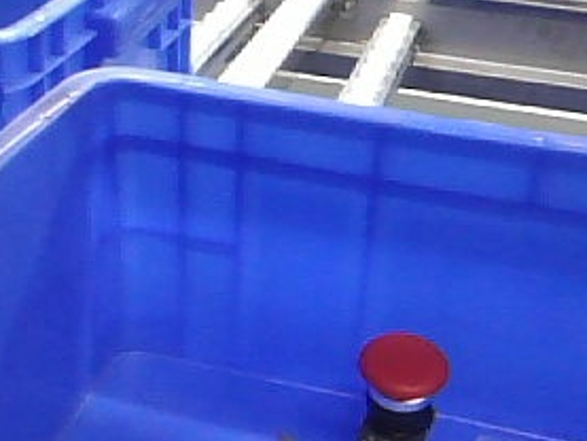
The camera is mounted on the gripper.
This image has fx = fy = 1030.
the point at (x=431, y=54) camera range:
45 inches.
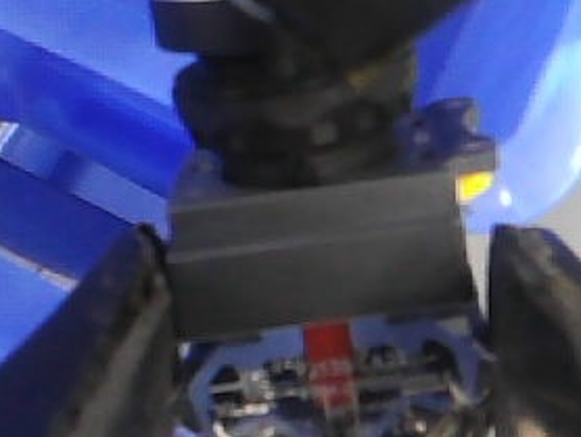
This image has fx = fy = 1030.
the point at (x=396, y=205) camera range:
4 inches.
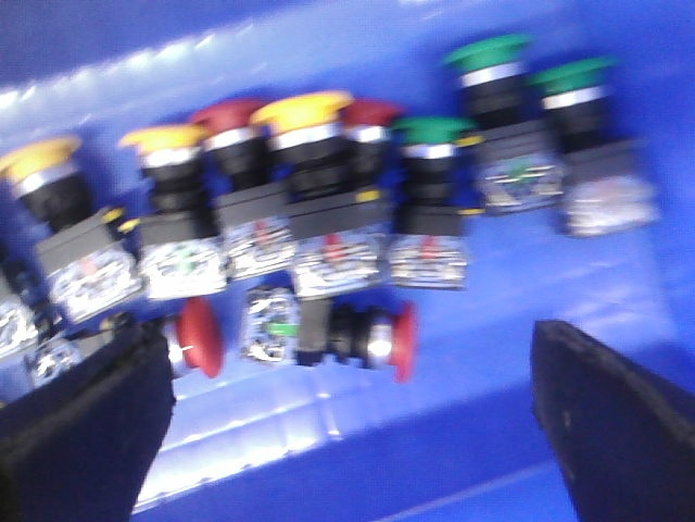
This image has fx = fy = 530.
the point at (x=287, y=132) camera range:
8 inches.
